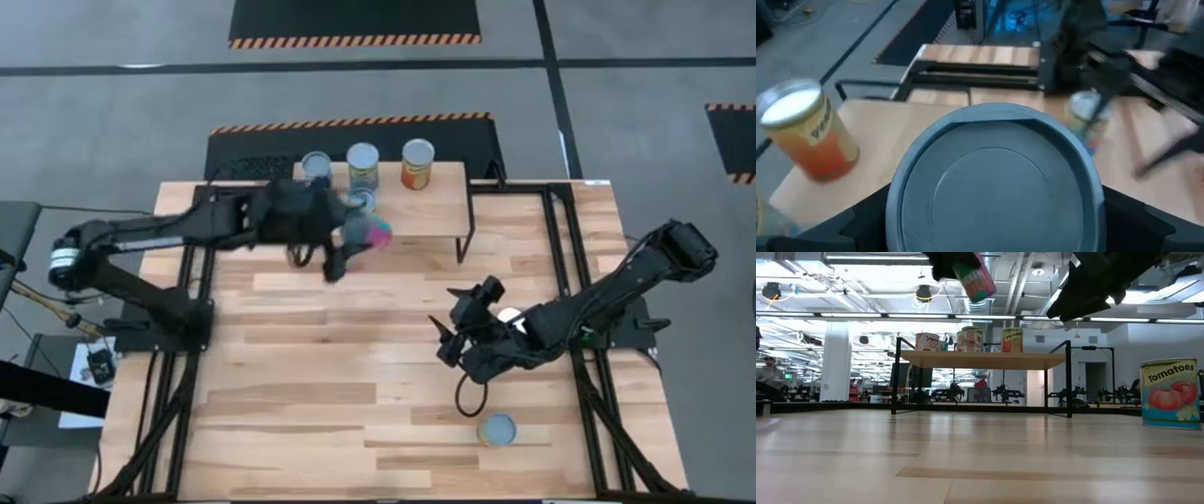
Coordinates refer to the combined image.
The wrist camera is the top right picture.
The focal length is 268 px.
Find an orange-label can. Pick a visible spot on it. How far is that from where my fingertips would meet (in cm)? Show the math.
Where the fingertips would meet: at (989, 185), depth ~ 11.0 cm
Orange-label can: at (807, 134), depth ~ 25.5 cm
Ahead = object depth - fingertip depth = 25.5 - 11.0 = 14.5 cm
Right of the fingertips ~ -16.1 cm
Down from the fingertips ~ -2.3 cm
Straight-line distance = sqrt(ahead**2 + right**2 + down**2) = sqrt(14.5**2 + (-16.1)**2 + (-2.3)**2) = 21.8 cm
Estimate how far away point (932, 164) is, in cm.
8.5
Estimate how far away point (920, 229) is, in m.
0.080
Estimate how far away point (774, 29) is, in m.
3.017
